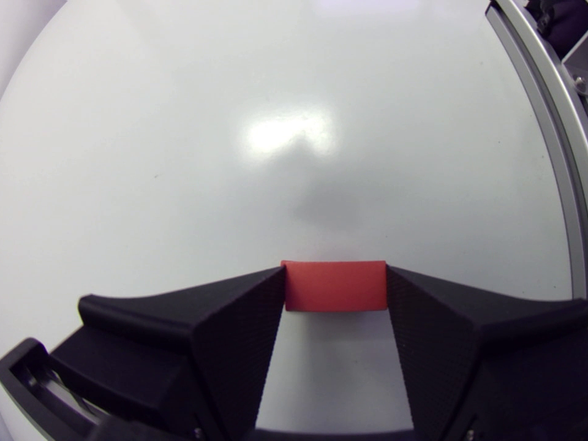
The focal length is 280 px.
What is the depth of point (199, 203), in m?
0.148
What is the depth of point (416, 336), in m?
0.089
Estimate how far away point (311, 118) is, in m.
0.160
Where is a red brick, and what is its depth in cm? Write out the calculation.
Location: (334, 286)
Endpoints: (334, 261), (334, 312)
Span in the image = 312 - 261 = 51 px
Real span: about 2.7 cm
Depth = focal length * real span / span in the image = 280 * 2.7 / 51 = 14.8 cm
